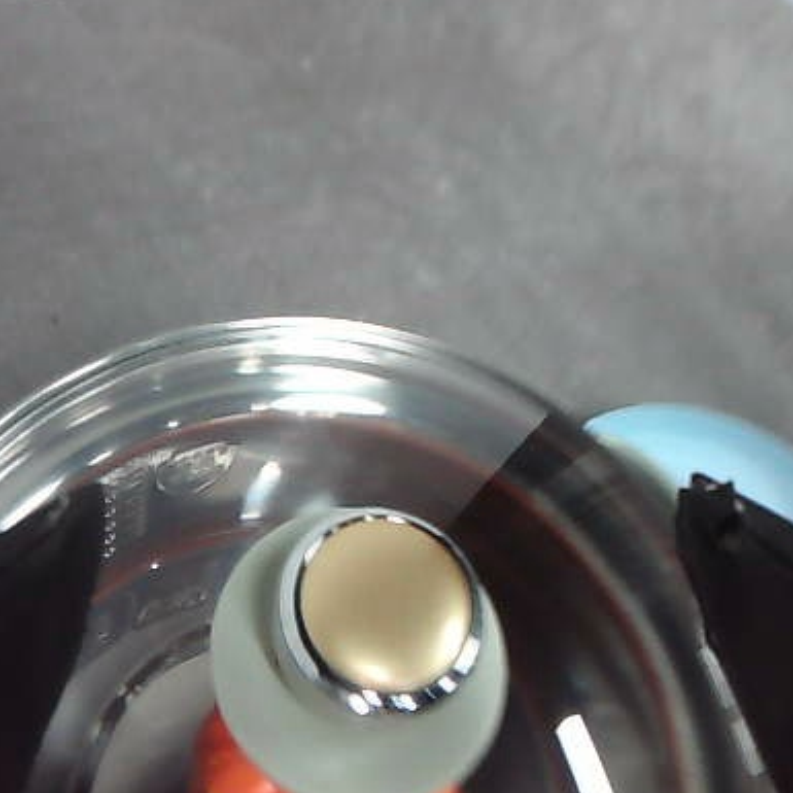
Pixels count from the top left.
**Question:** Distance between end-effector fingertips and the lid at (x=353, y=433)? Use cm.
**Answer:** Around 19.5cm, I'd say.

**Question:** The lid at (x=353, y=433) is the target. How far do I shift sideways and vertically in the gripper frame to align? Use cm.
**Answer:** Go 1.4cm left and 8.0cm down.

